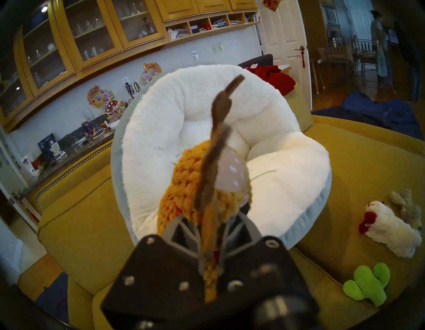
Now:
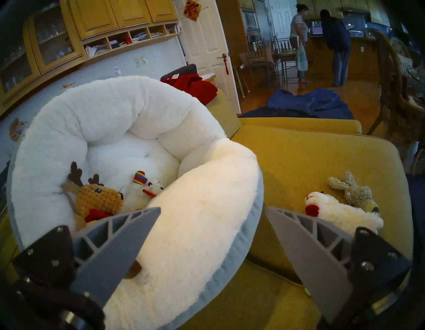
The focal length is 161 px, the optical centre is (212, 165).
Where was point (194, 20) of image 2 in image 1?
[274, 10]
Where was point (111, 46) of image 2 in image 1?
[192, 31]
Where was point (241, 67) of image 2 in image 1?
[318, 62]
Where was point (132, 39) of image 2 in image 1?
[212, 25]
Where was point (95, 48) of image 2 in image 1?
[176, 32]
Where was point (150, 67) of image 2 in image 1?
[226, 54]
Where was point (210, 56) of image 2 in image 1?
[287, 47]
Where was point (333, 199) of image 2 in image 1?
[390, 211]
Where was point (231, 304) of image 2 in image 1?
hidden
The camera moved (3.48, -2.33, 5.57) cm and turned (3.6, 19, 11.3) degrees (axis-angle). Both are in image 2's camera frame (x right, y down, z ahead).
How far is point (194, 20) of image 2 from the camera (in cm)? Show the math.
Same point in image 1: (274, 10)
Lens distortion: too large to triangulate
Estimated depth ≈ 196.0 cm
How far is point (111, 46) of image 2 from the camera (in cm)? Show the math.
Same point in image 1: (192, 31)
Lens distortion: too large to triangulate
Estimated depth ≈ 132.2 cm
